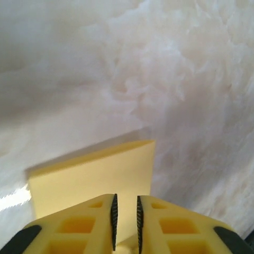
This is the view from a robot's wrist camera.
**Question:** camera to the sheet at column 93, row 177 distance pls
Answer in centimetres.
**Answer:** 14.6 cm, roughly.

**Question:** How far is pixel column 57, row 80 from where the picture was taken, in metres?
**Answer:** About 0.119 m.

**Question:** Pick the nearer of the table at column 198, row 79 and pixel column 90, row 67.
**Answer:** That's pixel column 90, row 67.

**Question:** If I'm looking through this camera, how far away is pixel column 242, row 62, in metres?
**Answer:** Maybe 0.242 m.

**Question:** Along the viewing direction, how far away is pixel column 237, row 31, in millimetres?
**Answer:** Approximately 218 mm.

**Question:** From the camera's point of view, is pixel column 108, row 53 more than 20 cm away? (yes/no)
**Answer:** no

